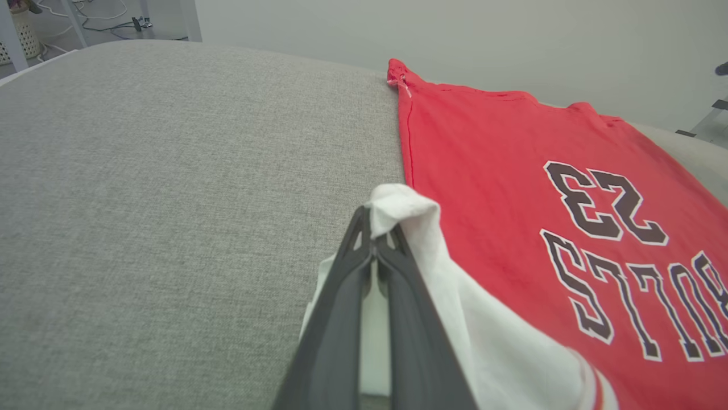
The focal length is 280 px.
farther from lens, point (290,343) or point (617,13) = Point (617,13)
camera-to-point (461,194) distance = 199 mm
point (661,71) z distance from camera = 552 mm
point (280,79)/point (143,389) farther from lens = Point (280,79)
camera-to-point (664,300) distance = 170 mm
